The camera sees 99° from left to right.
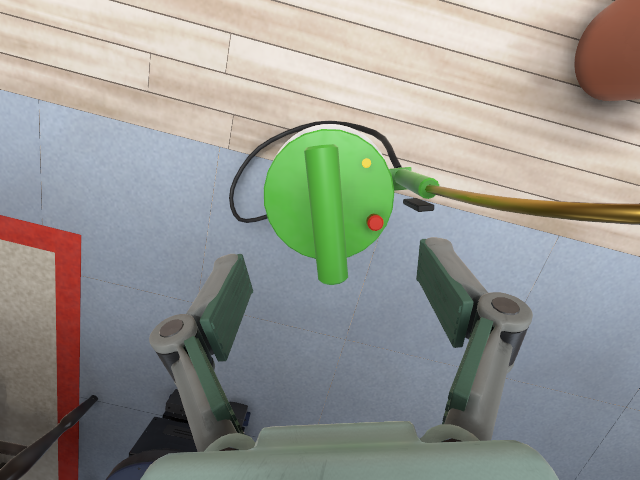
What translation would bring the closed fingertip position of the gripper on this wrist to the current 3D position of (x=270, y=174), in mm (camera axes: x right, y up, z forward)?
(-61, 89, 169)

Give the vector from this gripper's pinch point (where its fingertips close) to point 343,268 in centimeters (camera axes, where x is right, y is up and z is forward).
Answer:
(1.2, -0.6, 6.7)

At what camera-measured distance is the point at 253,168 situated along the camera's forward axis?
2.507ft

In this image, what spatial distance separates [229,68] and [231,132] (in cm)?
15.5

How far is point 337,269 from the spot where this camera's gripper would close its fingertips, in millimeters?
65

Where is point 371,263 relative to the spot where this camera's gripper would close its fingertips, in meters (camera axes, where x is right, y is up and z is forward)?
(0.151, -0.056, 0.691)

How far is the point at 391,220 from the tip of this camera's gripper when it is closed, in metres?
0.688

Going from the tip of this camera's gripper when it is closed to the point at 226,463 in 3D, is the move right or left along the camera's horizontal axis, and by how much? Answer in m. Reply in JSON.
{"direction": "left", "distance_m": 0.022}

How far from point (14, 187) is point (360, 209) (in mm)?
1076

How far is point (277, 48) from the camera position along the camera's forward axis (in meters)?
0.685

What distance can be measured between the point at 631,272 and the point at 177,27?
143.5 cm

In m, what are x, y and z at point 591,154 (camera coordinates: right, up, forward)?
(0.726, 0.229, 0.725)

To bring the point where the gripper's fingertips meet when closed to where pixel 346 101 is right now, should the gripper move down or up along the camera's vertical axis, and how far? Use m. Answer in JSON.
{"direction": "up", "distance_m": 0.378}

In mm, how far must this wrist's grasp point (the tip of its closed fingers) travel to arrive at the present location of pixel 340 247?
63

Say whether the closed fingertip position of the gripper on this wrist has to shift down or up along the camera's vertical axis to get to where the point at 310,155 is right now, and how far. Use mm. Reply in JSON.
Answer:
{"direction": "up", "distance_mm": 72}

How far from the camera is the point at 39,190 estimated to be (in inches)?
31.57

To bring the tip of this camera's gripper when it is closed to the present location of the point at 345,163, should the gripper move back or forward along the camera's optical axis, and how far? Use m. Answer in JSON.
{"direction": "forward", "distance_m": 0.163}

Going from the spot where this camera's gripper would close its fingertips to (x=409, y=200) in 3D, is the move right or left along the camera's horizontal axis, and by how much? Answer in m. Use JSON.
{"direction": "right", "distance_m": 0.116}

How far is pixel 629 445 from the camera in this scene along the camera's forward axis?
97.7cm

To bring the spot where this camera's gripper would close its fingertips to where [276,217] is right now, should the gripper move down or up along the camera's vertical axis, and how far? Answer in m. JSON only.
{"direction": "up", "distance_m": 0.041}
